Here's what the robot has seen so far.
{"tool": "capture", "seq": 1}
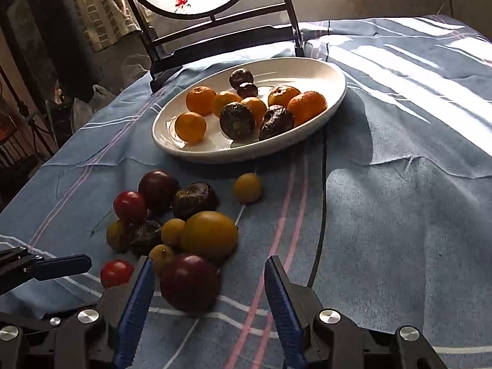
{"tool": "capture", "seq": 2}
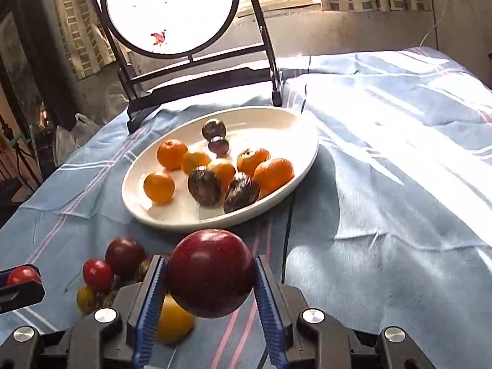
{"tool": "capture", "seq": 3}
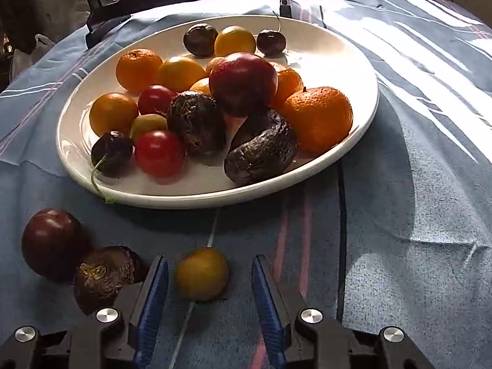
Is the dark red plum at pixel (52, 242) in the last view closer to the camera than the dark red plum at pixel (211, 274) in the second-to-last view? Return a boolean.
false
